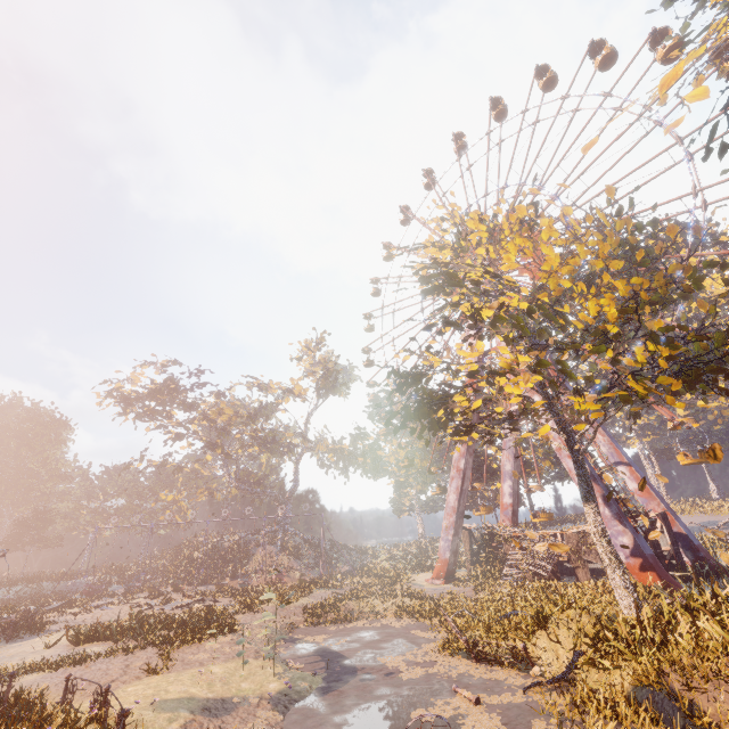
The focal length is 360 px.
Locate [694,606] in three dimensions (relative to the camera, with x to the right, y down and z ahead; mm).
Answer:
(10764, 7901, 11898)

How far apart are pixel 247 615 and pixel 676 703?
1943 cm

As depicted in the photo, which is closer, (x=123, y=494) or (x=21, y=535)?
(x=21, y=535)

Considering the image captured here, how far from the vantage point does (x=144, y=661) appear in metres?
13.5

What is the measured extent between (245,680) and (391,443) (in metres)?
57.6

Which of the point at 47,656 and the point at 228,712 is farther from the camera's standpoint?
the point at 47,656

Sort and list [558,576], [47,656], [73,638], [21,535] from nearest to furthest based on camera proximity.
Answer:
1. [47,656]
2. [73,638]
3. [558,576]
4. [21,535]

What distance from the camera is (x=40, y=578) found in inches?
1543

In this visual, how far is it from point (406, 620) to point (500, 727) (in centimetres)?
1206

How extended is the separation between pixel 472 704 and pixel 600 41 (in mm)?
47579

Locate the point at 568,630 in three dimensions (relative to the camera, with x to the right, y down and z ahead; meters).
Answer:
(6.45, 8.39, 11.49)

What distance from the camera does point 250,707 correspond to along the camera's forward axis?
10094mm

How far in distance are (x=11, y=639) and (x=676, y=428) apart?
129 feet

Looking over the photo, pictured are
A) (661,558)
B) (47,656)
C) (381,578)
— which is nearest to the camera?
(47,656)

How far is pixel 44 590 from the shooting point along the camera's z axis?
3866cm

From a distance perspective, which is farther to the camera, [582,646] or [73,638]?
[73,638]

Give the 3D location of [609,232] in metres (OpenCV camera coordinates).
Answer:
(9.03, -4.84, 13.41)

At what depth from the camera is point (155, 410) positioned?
47188 mm

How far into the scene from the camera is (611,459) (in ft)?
91.4

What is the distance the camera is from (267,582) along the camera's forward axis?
33625 mm

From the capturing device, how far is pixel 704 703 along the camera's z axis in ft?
26.0

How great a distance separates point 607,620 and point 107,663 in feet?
57.2

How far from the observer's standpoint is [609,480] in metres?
10.2
